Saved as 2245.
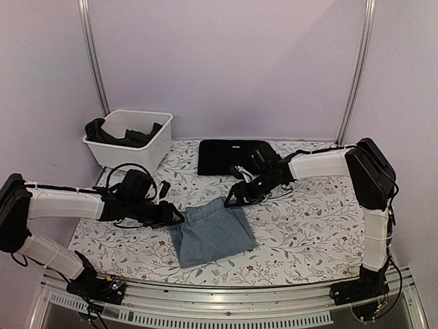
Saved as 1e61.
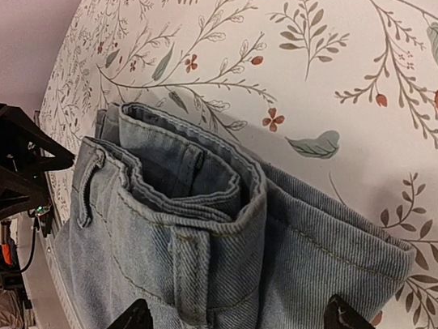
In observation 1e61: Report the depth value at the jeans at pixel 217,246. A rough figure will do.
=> ~4 in
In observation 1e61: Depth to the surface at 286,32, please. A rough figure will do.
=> ~6 in
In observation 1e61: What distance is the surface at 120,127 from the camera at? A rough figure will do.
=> ~7 in
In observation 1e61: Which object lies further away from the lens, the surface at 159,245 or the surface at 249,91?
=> The surface at 249,91
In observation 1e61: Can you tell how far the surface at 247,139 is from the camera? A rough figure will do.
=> ~6 in
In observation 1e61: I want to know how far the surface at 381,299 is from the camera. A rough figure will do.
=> ~3 in
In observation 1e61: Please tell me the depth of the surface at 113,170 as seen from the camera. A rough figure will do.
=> ~6 in
